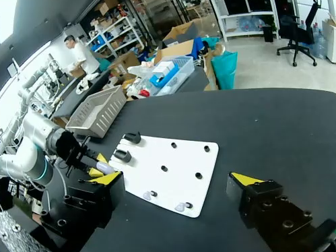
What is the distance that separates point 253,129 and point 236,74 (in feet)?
5.396

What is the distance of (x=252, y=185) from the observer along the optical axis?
6.9 centimetres

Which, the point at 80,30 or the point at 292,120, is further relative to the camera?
the point at 80,30

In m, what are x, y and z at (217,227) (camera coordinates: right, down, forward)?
(0.081, 0.175, 0.187)

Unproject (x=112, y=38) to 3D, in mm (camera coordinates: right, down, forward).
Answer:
(-1565, -2386, 3178)

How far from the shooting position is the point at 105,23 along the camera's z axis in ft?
9.200

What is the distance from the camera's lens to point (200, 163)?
10.78 inches

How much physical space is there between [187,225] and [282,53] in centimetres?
249.7

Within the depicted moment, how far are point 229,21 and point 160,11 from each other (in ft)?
7.276

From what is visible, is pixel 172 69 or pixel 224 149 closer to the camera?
pixel 224 149

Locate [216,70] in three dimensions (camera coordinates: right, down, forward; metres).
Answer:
(0.444, -0.514, 1.186)

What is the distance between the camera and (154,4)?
120.05 inches

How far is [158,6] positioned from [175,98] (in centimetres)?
437.6

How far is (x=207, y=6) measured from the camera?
294.9cm

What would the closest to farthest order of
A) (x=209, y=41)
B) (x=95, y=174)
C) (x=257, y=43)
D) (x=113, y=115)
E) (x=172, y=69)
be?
1. (x=95, y=174)
2. (x=113, y=115)
3. (x=172, y=69)
4. (x=209, y=41)
5. (x=257, y=43)

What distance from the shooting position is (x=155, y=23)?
3.223 meters

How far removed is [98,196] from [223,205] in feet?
0.727

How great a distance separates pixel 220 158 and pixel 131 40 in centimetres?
378.1

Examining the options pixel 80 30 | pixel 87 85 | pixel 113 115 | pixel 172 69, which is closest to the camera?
pixel 113 115

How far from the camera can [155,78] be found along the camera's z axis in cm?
82.8

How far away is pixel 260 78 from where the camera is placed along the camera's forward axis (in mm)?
1375

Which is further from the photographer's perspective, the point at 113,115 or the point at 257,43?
the point at 257,43

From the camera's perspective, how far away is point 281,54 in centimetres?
144.7
